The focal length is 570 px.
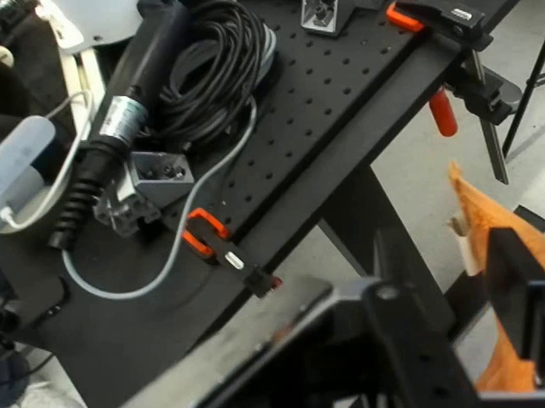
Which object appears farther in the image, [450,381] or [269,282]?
[269,282]

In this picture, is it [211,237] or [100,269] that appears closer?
[211,237]

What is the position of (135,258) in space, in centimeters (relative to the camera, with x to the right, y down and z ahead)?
(-10.9, 4.5, 48.7)

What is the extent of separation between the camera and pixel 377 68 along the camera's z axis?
472mm

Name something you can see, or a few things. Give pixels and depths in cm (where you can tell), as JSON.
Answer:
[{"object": "towel", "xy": [505, 367]}, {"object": "black table", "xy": [299, 127], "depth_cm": 47.8}]

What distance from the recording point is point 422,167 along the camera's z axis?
1.350 m

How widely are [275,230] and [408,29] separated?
0.206m

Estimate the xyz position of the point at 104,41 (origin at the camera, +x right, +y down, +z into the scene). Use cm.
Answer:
(-14.7, -14.5, 54.2)

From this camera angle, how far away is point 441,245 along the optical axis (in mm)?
1226

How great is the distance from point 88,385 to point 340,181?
24.2 centimetres

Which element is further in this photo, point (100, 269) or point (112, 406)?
point (100, 269)

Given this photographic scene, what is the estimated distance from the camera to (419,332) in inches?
3.93

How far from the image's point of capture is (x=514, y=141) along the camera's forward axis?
122.0 cm

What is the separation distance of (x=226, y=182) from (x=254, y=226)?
4.8 cm

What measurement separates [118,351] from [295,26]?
324mm

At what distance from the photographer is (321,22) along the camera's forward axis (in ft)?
1.710

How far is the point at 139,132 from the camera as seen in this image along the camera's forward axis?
0.482 m

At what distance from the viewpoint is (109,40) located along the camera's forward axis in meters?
0.543
